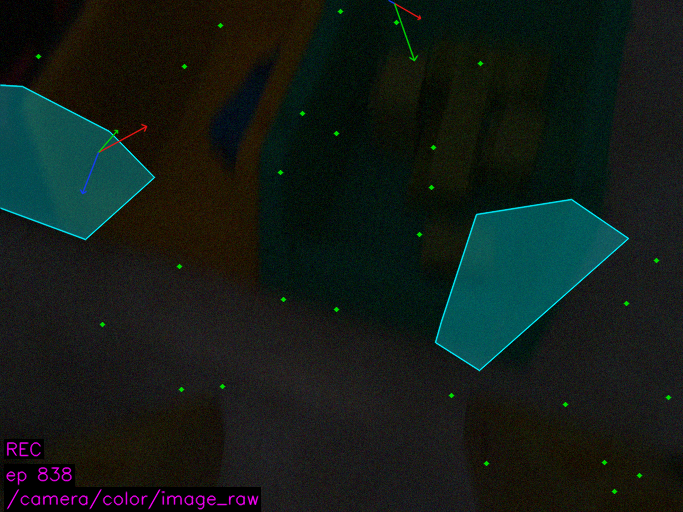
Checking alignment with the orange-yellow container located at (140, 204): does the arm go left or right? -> left
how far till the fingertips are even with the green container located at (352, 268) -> about 0.088 meters
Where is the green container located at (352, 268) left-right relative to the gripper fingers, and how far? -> right by 0.004 meters
